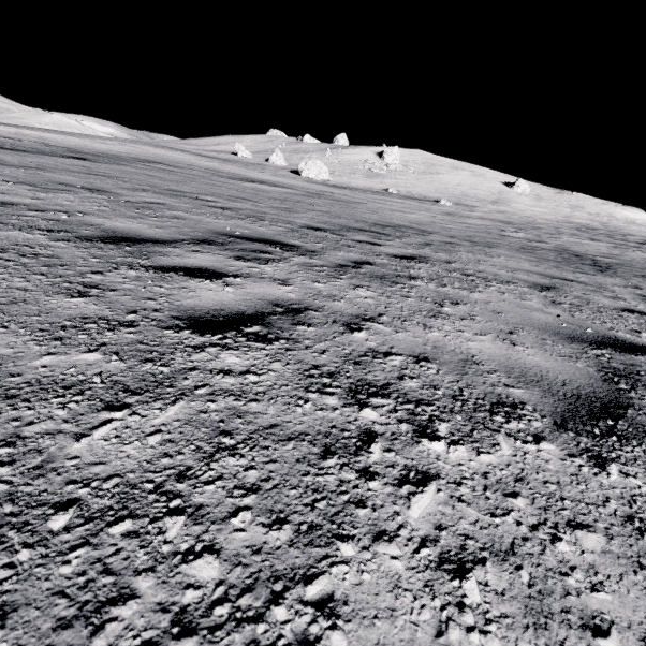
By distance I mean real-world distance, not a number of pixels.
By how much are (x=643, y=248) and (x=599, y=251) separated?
12981 mm

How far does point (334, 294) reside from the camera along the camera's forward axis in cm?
305

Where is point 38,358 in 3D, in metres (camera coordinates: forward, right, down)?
(1.47, -1.22, 0.15)

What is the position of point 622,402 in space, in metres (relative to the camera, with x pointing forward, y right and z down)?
(2.07, 1.81, 0.48)

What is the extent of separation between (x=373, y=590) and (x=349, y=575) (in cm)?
7

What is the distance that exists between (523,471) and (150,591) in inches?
51.3

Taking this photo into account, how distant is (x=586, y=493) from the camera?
130 cm

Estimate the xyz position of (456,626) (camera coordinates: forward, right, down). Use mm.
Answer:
(817, 315, 712)

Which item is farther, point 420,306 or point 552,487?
point 420,306

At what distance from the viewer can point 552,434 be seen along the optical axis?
163cm

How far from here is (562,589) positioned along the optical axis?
3.09 feet

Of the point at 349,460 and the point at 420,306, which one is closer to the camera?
the point at 349,460

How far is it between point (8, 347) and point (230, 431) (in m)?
1.11

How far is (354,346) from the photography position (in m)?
2.15

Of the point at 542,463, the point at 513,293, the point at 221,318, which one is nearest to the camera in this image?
the point at 542,463

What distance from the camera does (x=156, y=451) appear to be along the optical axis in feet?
3.72

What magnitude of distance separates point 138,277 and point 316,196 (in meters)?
16.1

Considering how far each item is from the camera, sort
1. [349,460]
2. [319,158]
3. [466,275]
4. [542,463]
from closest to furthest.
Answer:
[349,460], [542,463], [466,275], [319,158]

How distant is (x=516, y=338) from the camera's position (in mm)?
2823

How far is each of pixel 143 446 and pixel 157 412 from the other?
18 centimetres

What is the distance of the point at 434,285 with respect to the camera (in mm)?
4060

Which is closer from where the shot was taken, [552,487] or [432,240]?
[552,487]

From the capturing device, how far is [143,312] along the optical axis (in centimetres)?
206
